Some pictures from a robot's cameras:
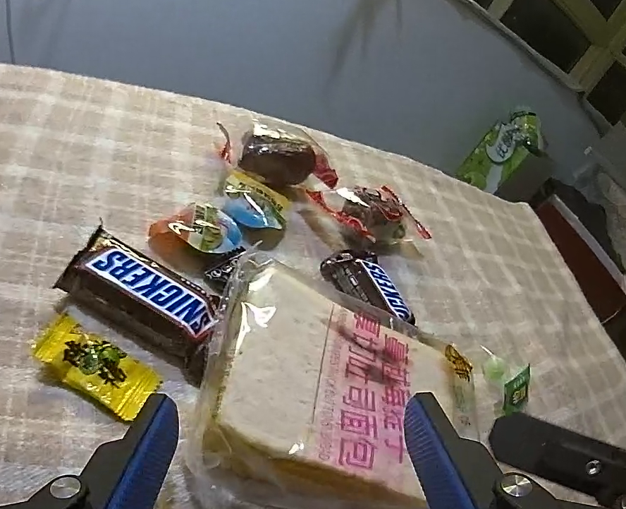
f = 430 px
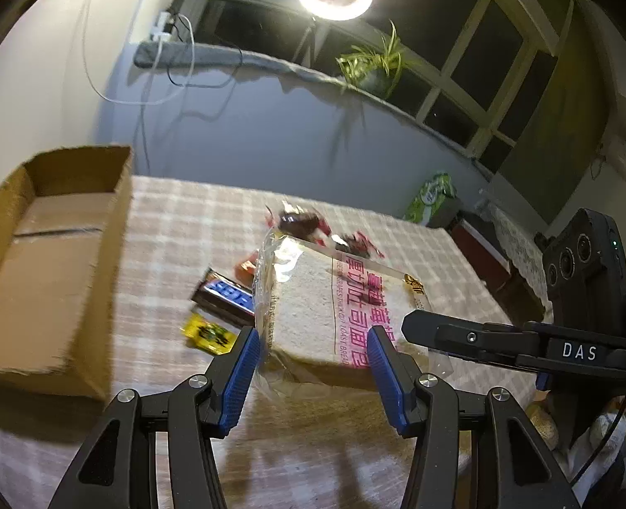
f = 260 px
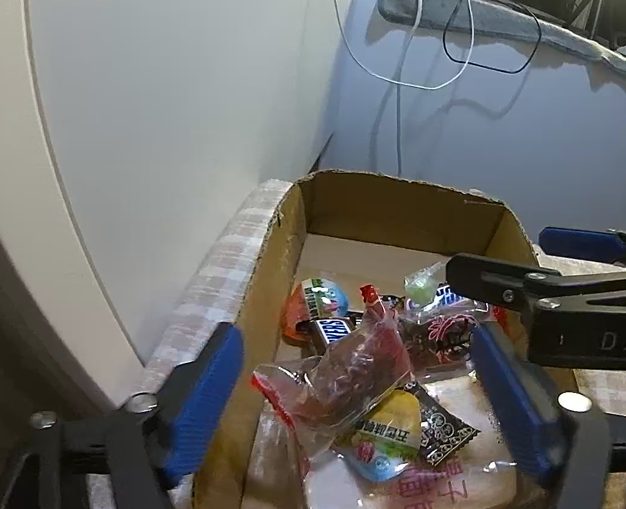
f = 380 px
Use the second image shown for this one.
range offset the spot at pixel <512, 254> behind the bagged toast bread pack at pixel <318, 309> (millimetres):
882
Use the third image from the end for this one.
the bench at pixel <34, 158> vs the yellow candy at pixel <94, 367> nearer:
yellow candy
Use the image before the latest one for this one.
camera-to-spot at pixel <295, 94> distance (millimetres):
622
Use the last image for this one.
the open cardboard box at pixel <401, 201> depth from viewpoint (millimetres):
284
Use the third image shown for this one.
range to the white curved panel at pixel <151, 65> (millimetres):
167
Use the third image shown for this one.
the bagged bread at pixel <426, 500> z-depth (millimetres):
132
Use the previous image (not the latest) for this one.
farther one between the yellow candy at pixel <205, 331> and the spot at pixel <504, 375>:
spot at pixel <504, 375>
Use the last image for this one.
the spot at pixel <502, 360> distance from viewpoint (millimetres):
90
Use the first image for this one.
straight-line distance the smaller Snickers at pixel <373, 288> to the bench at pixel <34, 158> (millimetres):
200
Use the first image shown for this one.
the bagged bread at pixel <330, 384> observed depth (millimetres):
150
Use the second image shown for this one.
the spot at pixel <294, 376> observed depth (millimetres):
106
